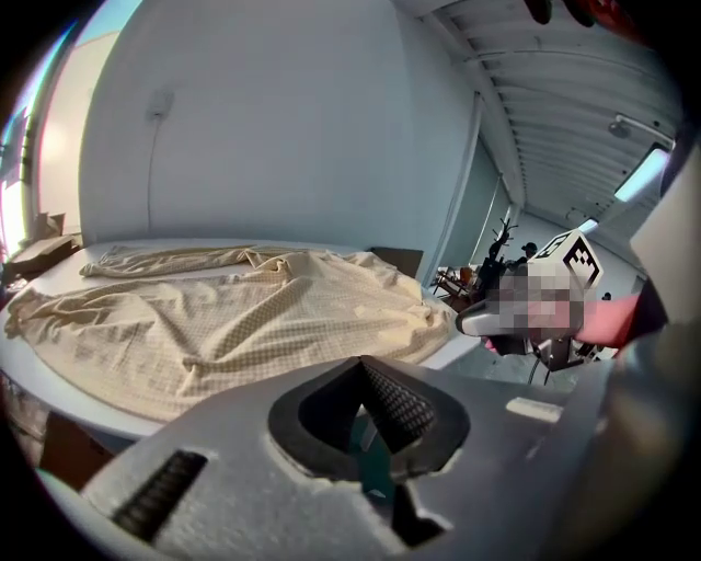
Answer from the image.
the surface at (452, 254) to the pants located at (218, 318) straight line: 2486 millimetres
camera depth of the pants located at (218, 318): 185 millimetres
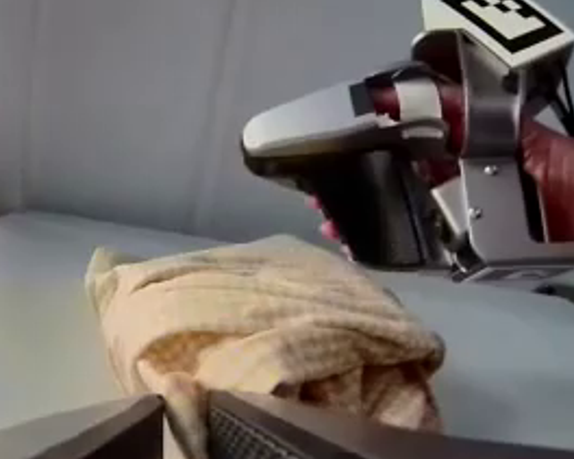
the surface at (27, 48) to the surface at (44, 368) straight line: 407 millimetres
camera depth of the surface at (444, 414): 250 millimetres
